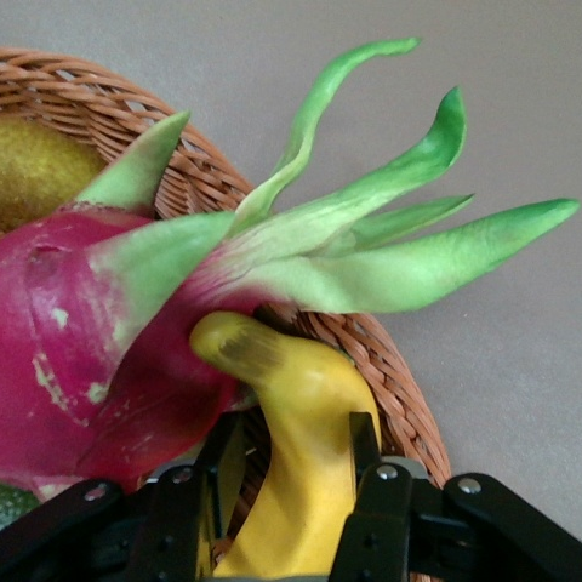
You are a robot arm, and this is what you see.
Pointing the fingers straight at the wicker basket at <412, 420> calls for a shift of 4 centimetres to the right and 1 centimetre up.
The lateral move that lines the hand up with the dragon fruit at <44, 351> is 7 centimetres to the left.
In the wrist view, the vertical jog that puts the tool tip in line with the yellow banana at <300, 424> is 2 centimetres up.
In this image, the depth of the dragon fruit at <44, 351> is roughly 13 centimetres.
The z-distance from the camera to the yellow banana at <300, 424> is 15 centimetres.
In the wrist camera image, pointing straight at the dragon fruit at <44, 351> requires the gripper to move up.
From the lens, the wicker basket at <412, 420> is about 18 centimetres away.
